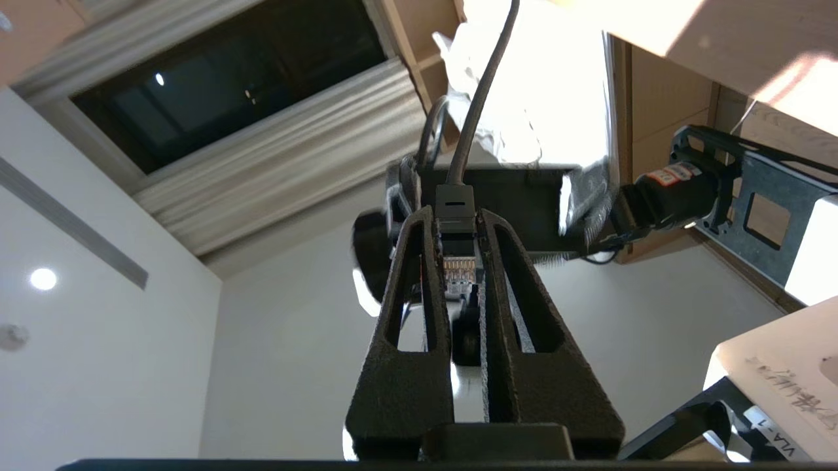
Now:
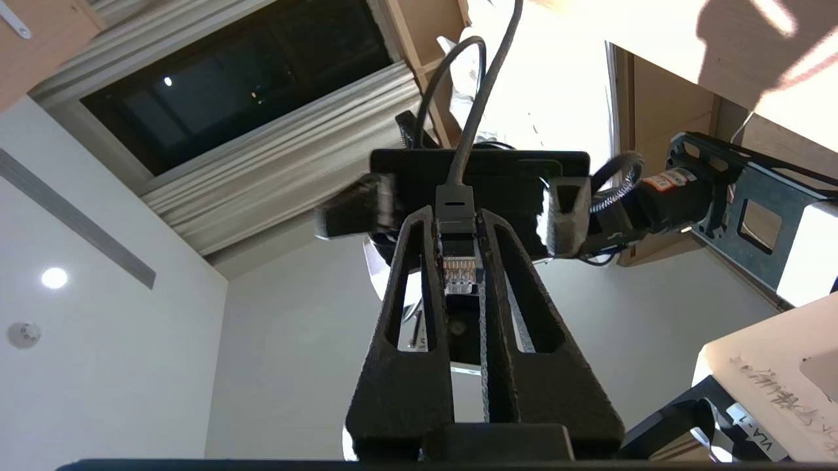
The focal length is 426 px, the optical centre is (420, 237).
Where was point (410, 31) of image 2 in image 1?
[404, 27]
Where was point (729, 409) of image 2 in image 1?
[747, 413]
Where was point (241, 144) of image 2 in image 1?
[235, 142]
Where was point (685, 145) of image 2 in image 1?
[688, 139]
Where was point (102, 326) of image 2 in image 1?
[93, 328]
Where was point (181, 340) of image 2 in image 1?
[174, 341]
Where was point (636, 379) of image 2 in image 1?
[634, 377]
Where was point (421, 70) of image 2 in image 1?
[417, 67]
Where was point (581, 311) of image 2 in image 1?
[578, 309]
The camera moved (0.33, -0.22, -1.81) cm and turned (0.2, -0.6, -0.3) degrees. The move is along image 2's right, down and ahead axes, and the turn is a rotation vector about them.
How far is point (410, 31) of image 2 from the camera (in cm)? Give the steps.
Same point in image 1: (404, 27)
Lens distortion: small
Corrected for the turn = (404, 27) rotated by (-0.2, 0.6, 0.3) degrees = (410, 29)
Disparity in y = 29 - 31 = -2 px, too small to triangulate
Estimated depth ≈ 214.0 cm
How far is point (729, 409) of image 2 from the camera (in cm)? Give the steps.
Same point in image 1: (747, 413)
Lens distortion: small
Corrected for the turn = (747, 413) rotated by (-0.2, 0.6, 0.3) degrees = (754, 418)
Disparity in x = 754 - 729 = 25 px
Pixels from centre = 754 - 420 = 334 px
Depth = (focal length * move right - pixels from centre * move ahead) / disparity = (426 * 0.33 - 334 * (-1.81)) / 25 = (140.58 - (-604.54)) / 25 = 745.12 / 25 = 29.8 cm
